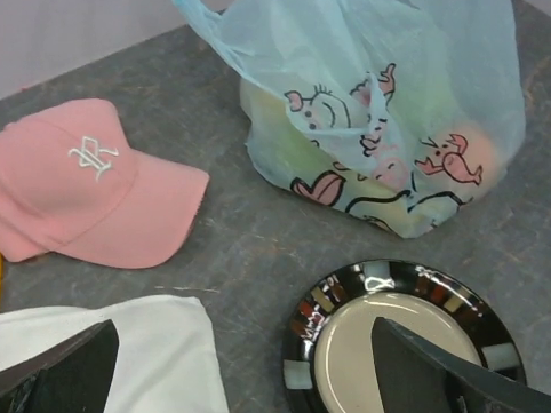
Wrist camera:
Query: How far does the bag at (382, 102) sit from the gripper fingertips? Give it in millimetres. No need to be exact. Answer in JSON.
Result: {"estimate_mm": 351}
